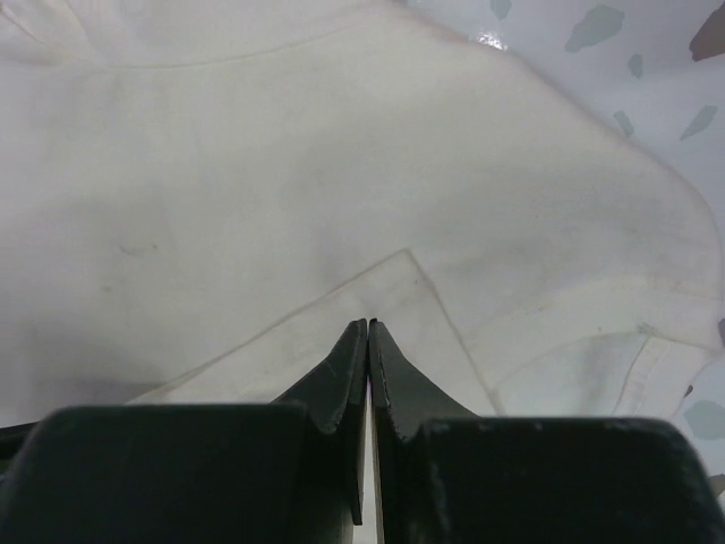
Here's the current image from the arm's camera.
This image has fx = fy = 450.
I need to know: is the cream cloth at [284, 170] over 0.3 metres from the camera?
Nope.
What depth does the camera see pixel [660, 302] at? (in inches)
7.4 inches.
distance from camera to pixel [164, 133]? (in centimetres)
18.5 centimetres.
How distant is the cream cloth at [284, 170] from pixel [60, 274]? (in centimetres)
12.5 centimetres.
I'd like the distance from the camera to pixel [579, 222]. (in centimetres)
18.1 centimetres.
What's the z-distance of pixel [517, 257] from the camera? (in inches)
7.4 inches.
